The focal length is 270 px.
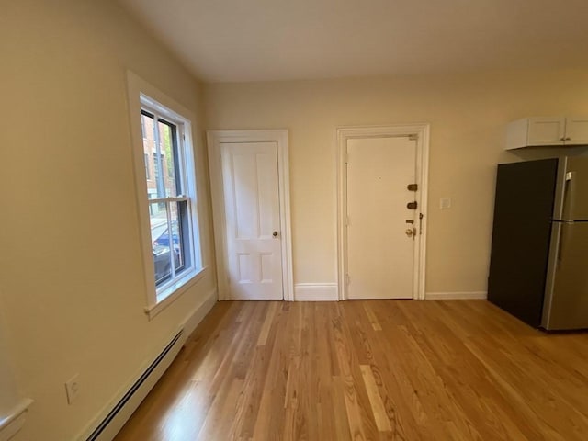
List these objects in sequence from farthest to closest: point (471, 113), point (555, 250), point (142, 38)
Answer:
point (471, 113)
point (555, 250)
point (142, 38)

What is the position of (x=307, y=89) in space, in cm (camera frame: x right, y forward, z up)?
(15, 302, 144)

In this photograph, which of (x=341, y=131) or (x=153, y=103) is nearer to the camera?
(x=153, y=103)

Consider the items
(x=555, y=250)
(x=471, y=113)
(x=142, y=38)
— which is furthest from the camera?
(x=471, y=113)

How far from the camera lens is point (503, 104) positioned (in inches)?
116

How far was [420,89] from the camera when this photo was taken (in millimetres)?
2967

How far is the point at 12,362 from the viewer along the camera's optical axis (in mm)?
1032

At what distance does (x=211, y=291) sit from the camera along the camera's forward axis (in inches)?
125

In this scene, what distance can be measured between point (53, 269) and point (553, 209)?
11.5ft

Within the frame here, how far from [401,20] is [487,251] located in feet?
8.56

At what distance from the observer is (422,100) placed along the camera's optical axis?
2.98 meters

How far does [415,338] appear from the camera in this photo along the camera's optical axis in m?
2.43

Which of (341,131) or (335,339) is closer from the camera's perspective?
(335,339)

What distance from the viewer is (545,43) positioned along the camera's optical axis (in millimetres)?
2326

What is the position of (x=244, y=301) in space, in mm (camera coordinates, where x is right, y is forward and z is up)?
(-593, 3311, -981)

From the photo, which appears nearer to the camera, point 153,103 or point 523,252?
point 153,103

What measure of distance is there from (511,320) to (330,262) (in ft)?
6.12

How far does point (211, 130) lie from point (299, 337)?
2.39 metres

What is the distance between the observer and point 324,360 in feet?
7.02

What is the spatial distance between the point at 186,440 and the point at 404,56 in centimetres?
329

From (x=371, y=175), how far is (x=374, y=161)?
15cm

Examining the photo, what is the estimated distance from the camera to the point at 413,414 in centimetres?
162

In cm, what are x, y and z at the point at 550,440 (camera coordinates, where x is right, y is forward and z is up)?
(134, 143, -115)
